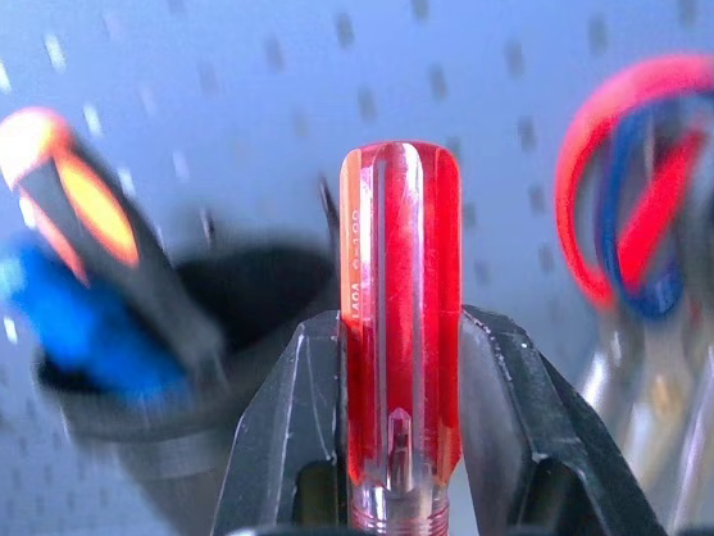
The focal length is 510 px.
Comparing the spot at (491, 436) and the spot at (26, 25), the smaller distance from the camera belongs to the spot at (491, 436).
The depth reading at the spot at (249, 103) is 0.19 m.
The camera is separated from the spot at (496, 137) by 0.19 m.
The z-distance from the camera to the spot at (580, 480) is 0.06 m.
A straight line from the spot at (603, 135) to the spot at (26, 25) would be 0.21 m long.
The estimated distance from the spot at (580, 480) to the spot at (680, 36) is 0.16 m.
